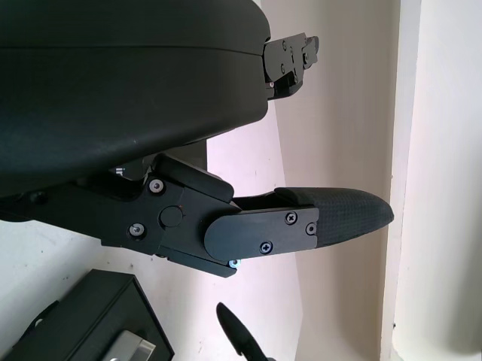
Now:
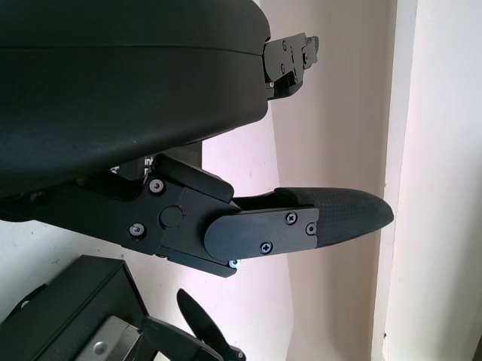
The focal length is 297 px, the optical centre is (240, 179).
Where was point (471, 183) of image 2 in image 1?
[481, 173]
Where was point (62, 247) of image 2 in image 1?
[73, 262]
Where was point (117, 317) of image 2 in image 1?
[129, 332]
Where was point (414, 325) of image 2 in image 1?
[423, 315]
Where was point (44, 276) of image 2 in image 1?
[56, 293]
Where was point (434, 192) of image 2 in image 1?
[442, 184]
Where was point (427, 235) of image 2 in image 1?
[435, 227]
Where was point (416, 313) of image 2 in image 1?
[425, 304]
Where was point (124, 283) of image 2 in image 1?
[135, 296]
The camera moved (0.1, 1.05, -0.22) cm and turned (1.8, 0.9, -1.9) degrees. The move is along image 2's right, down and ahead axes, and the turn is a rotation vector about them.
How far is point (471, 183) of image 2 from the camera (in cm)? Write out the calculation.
In image 1: (481, 173)
Lens distortion: small
With the camera's turn undone = (481, 173) rotated by (-1.8, -0.9, 1.9) degrees = (473, 190)
Shift in y = 190 - 183 = 7 px, too small to triangulate
Depth by eye ≈ 41.2 cm
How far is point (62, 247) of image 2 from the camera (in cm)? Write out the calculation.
In image 1: (73, 262)
Lens distortion: small
With the camera's turn undone = (73, 262) rotated by (-1.8, -0.9, 1.9) degrees = (62, 267)
Shift in y = 267 - 247 = 20 px
Pixels from centre = 267 - 179 = 88 px
Depth = (focal length * move down - pixels from centre * move ahead) / shift = (297 * 1.05 - 88 * (-0.22)) / 20 = (311.85 - (-19.36)) / 20 = 331.21 / 20 = 16.6 cm
